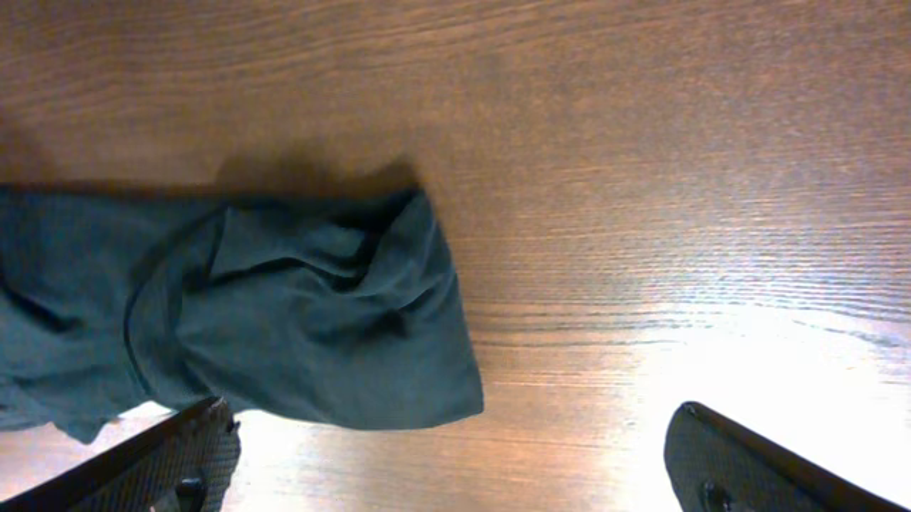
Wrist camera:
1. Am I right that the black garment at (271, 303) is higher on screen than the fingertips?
Yes.
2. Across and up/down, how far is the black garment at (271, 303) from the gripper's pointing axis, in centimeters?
It's 11.8 cm to the left and 8.1 cm down in the gripper's frame.
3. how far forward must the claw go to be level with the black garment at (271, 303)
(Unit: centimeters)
18.5 cm forward.
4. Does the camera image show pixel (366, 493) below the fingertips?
Yes.
